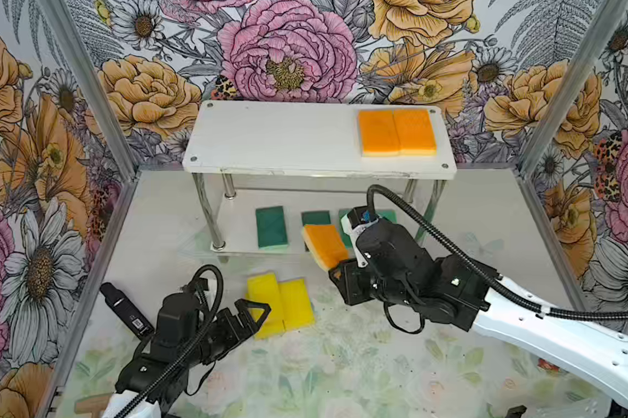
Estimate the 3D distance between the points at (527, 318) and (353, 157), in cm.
42.4
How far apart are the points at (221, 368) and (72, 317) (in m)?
0.404
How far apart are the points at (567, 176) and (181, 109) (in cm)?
105.1
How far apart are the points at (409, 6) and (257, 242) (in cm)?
63.8
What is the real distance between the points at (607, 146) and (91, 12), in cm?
120.6
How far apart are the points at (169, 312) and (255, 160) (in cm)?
30.4
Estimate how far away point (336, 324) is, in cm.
92.6
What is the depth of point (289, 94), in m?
1.098
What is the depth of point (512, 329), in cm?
47.1
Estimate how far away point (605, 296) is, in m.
0.951
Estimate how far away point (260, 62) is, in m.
1.031
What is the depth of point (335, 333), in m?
0.917
